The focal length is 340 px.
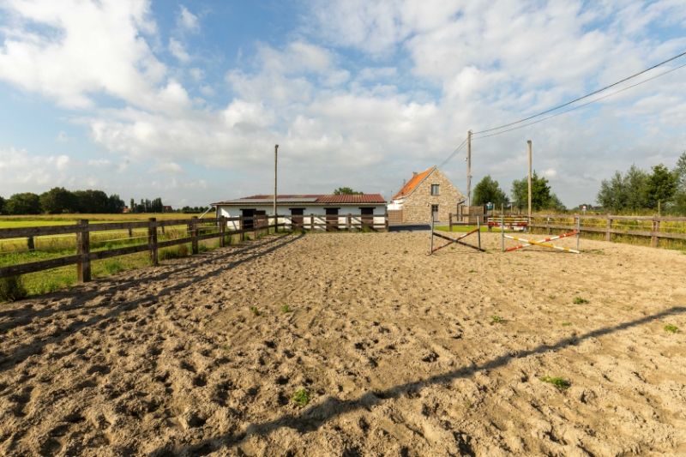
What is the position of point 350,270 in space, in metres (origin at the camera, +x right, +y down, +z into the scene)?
(0.18, 1.06, 8.55)

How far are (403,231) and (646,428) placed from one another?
79.4ft

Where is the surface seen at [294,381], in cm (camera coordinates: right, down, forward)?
(-44, 138, 307)

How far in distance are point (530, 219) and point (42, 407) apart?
2554 centimetres

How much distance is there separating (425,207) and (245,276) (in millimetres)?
36949

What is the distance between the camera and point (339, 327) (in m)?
4.48

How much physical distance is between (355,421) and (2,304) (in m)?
6.03

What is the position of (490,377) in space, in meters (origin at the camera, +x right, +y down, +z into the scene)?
(1.36, 1.38, 3.14)

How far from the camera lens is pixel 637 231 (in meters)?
13.7

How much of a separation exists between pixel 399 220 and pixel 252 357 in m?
40.9

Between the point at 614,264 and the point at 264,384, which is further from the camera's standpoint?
the point at 614,264

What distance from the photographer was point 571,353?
3.65 meters

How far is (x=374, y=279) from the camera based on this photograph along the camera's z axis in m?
7.43

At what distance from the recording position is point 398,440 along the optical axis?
2301 mm

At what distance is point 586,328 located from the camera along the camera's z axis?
4.38 m

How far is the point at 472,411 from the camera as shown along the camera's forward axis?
263cm

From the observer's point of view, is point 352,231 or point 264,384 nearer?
point 264,384

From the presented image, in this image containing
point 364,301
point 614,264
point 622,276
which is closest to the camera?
point 364,301

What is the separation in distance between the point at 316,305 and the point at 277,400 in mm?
2721

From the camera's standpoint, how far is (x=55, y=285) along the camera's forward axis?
20.7ft

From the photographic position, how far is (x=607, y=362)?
11.2 feet

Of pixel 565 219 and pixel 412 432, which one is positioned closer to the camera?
pixel 412 432

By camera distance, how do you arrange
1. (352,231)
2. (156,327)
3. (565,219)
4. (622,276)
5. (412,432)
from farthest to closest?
(352,231) → (565,219) → (622,276) → (156,327) → (412,432)
